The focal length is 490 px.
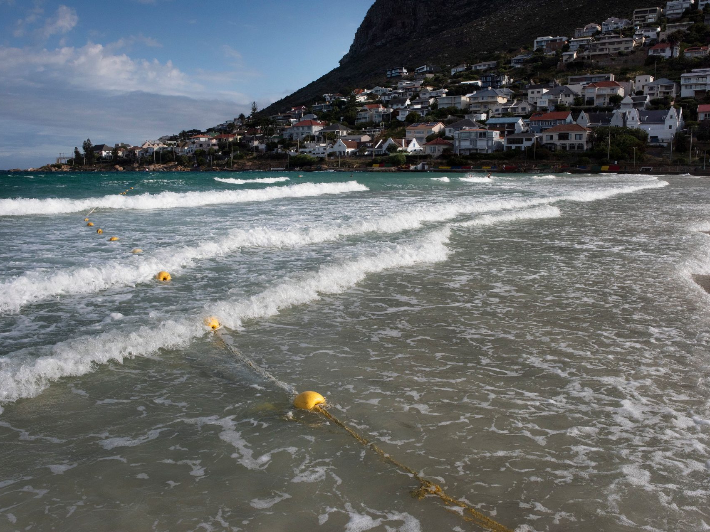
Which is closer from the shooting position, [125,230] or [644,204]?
[125,230]

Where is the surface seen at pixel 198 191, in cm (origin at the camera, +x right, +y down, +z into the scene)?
(-1082, -516, 3456)

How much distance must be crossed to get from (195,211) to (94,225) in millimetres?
5232

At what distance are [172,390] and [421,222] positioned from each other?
12.8 meters

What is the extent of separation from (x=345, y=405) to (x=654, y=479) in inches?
96.1

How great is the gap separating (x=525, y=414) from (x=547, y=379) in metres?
0.82

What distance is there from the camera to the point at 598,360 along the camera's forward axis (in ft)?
17.6

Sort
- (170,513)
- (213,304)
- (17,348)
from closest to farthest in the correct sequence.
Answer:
(170,513) < (17,348) < (213,304)

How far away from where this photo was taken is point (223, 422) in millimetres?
4211

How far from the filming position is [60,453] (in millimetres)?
3786

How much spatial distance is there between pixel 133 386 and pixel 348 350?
90.1 inches

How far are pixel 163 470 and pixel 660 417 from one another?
4.02m

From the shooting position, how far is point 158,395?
4.71m

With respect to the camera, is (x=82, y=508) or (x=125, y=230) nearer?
(x=82, y=508)

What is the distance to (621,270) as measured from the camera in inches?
376

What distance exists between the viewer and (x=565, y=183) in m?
44.5

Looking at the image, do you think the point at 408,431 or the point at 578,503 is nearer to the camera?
the point at 578,503

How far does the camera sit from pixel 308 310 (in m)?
7.38

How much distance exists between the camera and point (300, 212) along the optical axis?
2019 centimetres

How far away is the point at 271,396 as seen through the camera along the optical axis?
4.66 m

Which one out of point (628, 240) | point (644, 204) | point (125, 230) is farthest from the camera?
point (644, 204)

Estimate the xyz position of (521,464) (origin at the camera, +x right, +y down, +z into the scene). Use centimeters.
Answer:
(122, 145, 357)

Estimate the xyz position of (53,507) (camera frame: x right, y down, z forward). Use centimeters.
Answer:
(-193, 155, 324)
